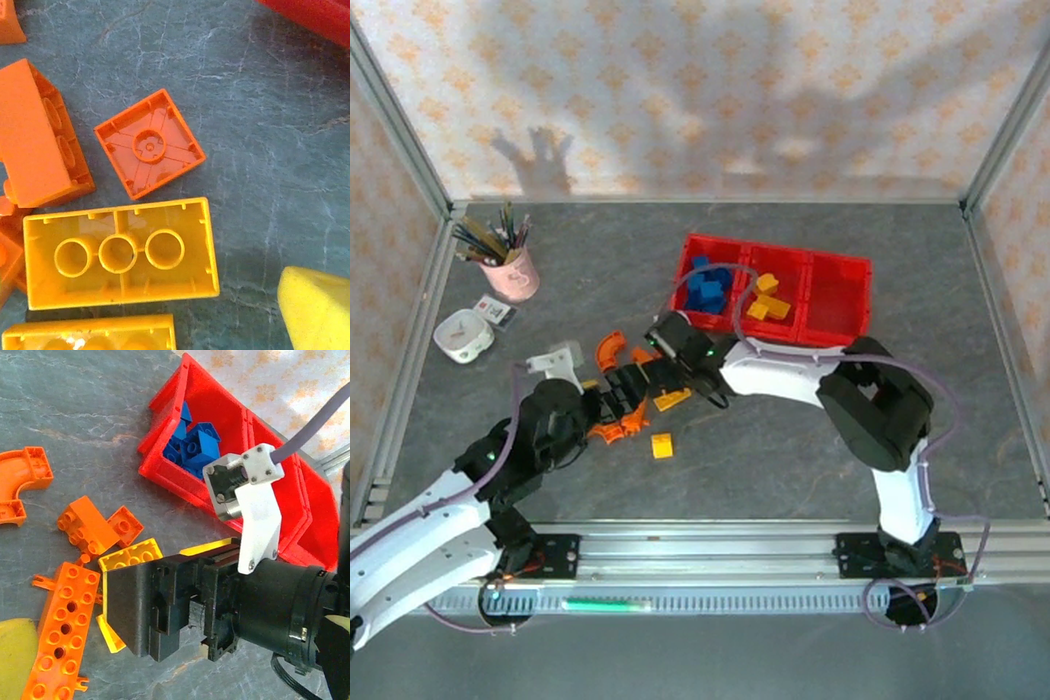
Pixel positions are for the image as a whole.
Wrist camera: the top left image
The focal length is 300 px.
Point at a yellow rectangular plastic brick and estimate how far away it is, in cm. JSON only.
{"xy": [120, 251], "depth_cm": 10.4}
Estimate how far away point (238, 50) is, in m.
0.126
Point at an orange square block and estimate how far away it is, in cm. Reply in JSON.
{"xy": [150, 144], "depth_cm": 11.6}
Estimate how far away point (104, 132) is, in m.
0.116
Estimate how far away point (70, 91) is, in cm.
13.2
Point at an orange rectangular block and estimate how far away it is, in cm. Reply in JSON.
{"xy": [32, 144], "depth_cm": 9.8}
